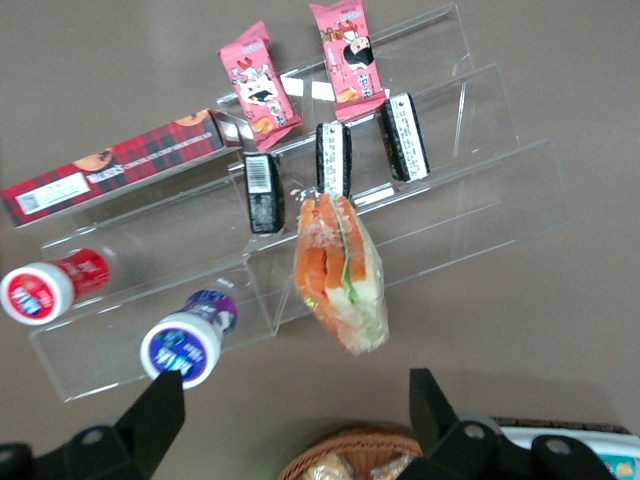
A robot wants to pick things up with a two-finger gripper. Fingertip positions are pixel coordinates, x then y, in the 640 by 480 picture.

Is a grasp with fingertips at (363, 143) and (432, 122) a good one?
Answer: Yes

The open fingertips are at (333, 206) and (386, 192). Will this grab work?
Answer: No

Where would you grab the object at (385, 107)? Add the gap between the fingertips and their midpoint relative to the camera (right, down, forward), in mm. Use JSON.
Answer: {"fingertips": [[373, 148], [426, 133]], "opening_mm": 52, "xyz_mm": [72, -94, 365]}

